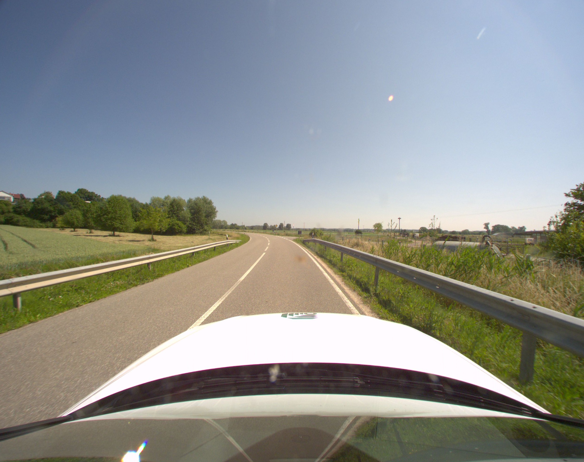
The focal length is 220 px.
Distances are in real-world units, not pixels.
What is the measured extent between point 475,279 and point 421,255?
148 centimetres

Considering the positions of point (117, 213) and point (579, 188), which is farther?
point (117, 213)

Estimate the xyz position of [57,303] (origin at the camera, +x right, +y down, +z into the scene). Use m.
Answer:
(-5.00, 1.53, 4.57)

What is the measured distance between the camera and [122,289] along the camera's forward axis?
20.6ft

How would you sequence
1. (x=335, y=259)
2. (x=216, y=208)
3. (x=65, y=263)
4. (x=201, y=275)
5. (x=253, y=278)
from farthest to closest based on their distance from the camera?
1. (x=216, y=208)
2. (x=65, y=263)
3. (x=335, y=259)
4. (x=201, y=275)
5. (x=253, y=278)

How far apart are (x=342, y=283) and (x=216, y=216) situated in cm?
7904

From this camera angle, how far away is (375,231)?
3376cm

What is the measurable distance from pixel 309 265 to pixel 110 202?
6181 centimetres

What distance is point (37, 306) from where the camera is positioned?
14.8 feet

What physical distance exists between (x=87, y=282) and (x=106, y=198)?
200 feet

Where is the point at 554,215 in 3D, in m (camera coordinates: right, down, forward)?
(19.14, -1.03, 16.21)

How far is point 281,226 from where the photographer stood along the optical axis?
5617 cm

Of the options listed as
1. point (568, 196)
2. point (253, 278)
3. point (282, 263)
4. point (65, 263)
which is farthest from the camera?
point (568, 196)

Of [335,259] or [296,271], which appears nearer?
[296,271]

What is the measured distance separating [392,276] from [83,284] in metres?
8.69

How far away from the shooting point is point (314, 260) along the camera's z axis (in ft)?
35.2

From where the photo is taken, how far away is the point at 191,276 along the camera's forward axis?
309 inches

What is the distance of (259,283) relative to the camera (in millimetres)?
6420

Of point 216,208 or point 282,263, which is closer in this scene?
point 282,263

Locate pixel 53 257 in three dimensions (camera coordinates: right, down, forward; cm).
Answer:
(-1393, 157, 1255)

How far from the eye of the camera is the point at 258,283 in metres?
6.45

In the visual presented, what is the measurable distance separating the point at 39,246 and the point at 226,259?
876 inches

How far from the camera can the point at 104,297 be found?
5681 mm
